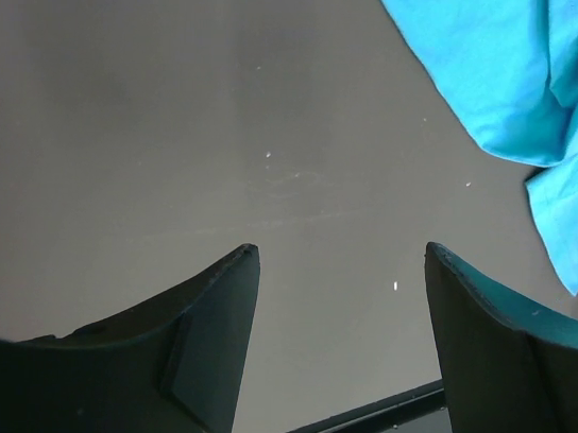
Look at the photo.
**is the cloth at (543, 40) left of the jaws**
no

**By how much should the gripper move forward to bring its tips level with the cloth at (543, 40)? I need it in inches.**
6.6

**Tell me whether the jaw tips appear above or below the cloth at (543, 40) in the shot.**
below

